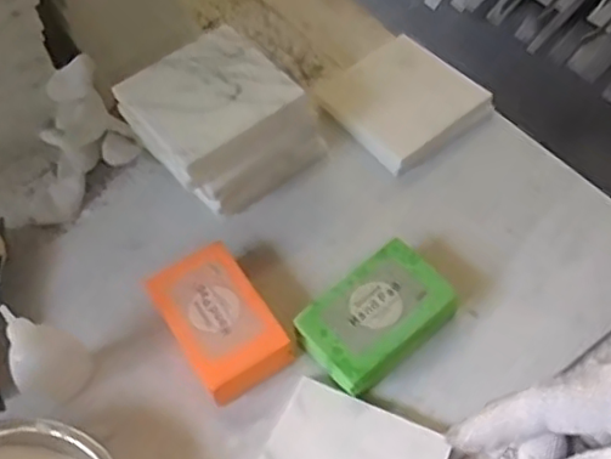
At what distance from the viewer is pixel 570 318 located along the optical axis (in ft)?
1.59

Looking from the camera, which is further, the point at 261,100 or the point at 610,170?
the point at 610,170

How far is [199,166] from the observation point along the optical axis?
0.49 meters

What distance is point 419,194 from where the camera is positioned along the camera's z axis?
544 mm

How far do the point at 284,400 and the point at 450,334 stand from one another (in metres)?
0.12

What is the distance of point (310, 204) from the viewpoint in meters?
0.56

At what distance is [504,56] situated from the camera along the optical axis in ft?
5.95

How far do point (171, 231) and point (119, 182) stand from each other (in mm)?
78

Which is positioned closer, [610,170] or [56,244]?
[56,244]

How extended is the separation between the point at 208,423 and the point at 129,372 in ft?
0.23

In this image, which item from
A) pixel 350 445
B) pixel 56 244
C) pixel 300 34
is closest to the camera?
pixel 350 445

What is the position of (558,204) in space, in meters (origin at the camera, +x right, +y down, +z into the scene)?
(0.185, -0.018, 0.536)

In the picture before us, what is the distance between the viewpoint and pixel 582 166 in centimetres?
194.2

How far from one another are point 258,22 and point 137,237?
10.18 inches

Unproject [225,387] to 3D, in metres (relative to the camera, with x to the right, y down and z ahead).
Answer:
(-0.049, 0.097, 0.450)

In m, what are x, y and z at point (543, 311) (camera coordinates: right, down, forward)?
(0.159, 0.055, 0.490)

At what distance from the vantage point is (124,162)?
576 mm

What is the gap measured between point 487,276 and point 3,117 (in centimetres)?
39.4

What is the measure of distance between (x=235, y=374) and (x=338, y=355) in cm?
6.5

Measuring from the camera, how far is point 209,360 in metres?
0.46

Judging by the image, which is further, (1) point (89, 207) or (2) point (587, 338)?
(1) point (89, 207)

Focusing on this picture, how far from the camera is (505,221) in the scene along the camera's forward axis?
52.7 cm

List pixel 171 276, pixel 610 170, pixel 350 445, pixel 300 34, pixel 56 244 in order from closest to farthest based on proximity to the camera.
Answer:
pixel 350 445, pixel 171 276, pixel 56 244, pixel 300 34, pixel 610 170
